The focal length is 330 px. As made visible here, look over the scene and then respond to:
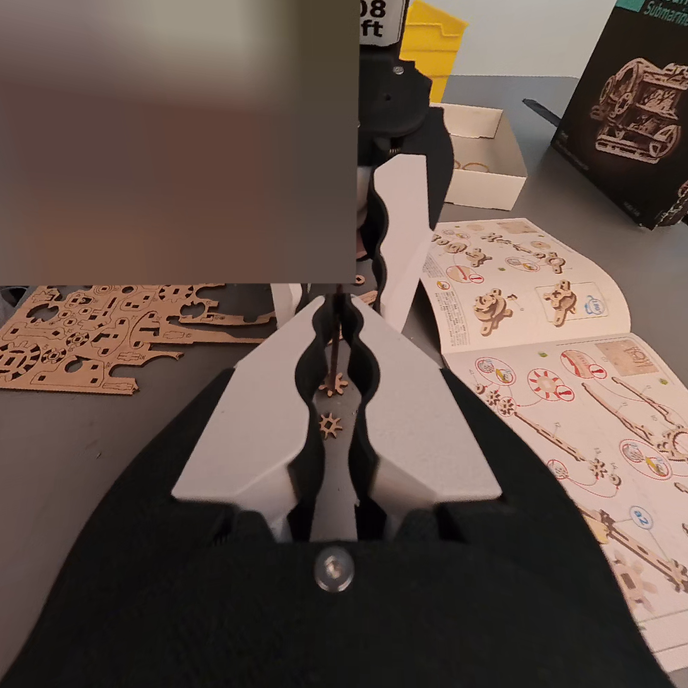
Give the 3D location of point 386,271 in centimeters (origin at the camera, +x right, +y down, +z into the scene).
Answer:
(1.8, -3.1, 14.1)

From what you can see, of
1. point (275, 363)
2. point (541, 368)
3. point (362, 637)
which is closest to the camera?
point (362, 637)

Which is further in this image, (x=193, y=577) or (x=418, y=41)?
(x=418, y=41)

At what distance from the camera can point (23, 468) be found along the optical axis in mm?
163

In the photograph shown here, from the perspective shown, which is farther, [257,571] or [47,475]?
[47,475]

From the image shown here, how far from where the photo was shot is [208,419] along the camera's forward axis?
81 millimetres

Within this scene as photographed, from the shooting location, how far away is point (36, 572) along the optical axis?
0.14 m

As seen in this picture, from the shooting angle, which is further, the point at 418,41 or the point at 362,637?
the point at 418,41

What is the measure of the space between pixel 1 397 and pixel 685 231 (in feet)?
1.83

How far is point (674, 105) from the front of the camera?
0.29 meters

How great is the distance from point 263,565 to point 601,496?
18.8 cm

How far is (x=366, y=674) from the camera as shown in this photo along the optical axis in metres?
0.04

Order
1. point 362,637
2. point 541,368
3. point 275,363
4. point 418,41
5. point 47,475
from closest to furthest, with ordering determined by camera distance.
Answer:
point 362,637
point 275,363
point 47,475
point 541,368
point 418,41

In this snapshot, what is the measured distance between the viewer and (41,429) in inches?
6.89

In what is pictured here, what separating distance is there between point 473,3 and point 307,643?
3226mm

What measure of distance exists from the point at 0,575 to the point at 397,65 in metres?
0.29

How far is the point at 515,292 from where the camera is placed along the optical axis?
23.6 cm

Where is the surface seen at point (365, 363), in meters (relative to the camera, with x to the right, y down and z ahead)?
(0.007, 0.006, 0.102)

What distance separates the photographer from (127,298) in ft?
0.76

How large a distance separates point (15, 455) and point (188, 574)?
0.18 m

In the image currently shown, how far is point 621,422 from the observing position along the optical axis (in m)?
0.20

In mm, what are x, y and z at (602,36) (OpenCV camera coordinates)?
(274, -326, 349)

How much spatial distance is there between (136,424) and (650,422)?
290mm
